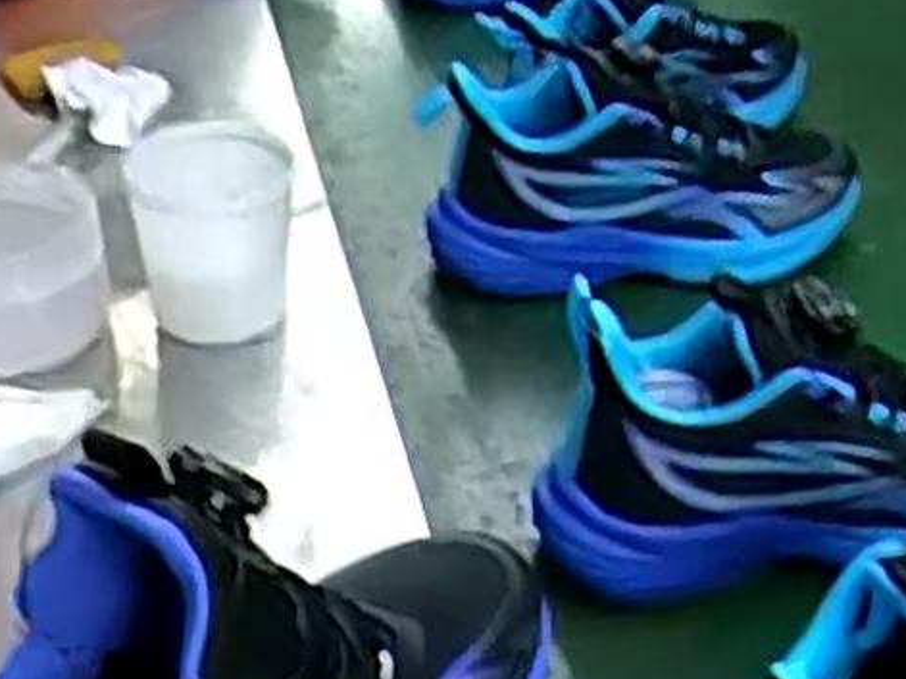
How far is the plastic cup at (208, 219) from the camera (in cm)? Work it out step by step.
Opposite edges: (207, 120), (207, 345)
Physical size ≈ 10.3 cm
Apparent size = 345 - 120 = 225 px
Focal length ≈ 1520 px
Distance from the camera = focal length · physical size / apparent size = 1520 · 10.3 / 225 = 69.6 cm
